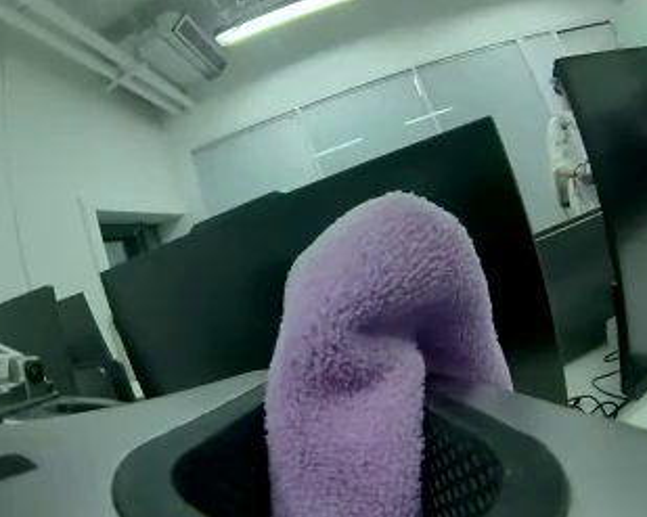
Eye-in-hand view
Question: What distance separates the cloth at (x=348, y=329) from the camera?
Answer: 7.3 cm

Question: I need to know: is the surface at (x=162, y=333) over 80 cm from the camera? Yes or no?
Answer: no

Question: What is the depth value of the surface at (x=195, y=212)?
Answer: 309.3 cm

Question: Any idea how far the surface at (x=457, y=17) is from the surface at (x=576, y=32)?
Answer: 143.4 cm

